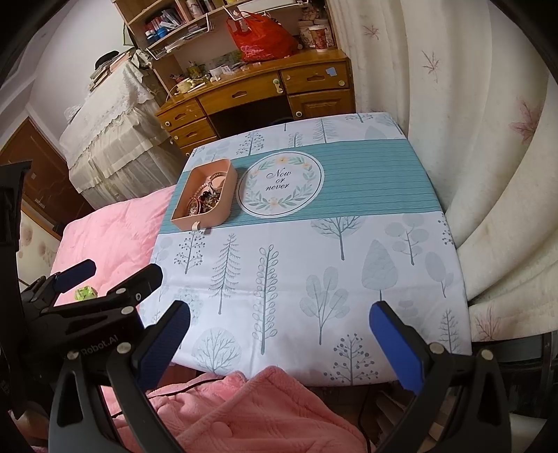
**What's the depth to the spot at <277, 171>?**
about 48.2cm

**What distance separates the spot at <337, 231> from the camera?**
about 36.6cm

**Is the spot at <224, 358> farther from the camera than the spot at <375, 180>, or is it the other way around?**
the spot at <375, 180>

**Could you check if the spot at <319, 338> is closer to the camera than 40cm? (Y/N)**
Y

